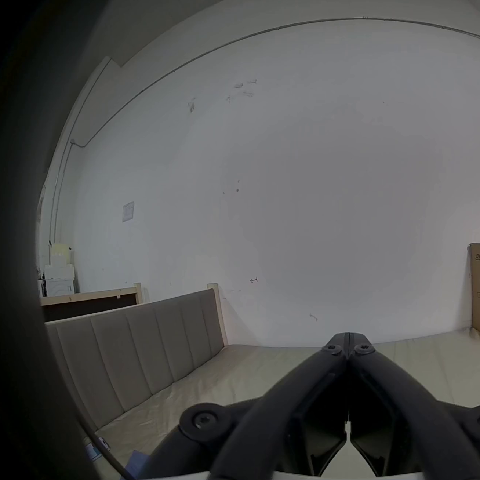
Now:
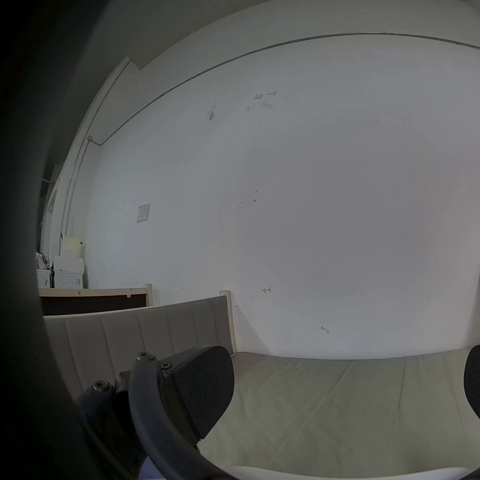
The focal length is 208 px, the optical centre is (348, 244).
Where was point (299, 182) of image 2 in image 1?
[281, 169]
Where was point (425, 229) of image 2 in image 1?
[410, 212]
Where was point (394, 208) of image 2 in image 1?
[378, 191]
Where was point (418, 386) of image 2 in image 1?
[408, 371]
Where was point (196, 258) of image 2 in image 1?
[182, 252]
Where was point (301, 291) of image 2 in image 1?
[287, 280]
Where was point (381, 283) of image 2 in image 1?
[367, 267]
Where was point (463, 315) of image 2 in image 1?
[452, 298]
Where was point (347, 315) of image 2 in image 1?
[334, 302]
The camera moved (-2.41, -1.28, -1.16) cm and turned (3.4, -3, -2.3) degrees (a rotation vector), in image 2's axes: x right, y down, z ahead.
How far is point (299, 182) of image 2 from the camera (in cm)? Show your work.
In image 1: (281, 169)
Lens distortion: too large to triangulate
Estimated depth ≈ 119.2 cm
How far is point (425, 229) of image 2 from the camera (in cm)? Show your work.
In image 1: (410, 212)
Lens distortion: small
With the camera's turn undone = (410, 212) rotated by (-3.4, 3, 2.3) degrees = (423, 227)
Disparity in x = 423 - 425 = -2 px, too small to triangulate
Estimated depth ≈ 111.3 cm
